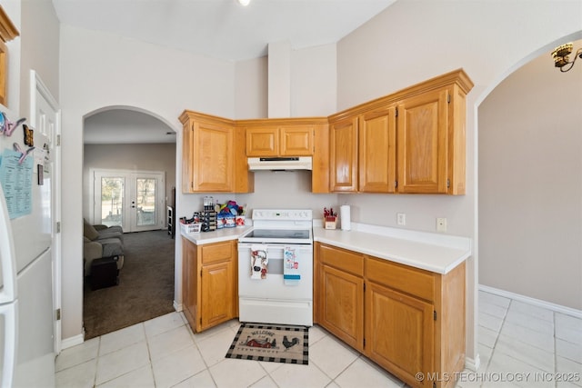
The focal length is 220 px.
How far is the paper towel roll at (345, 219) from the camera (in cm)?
253.9
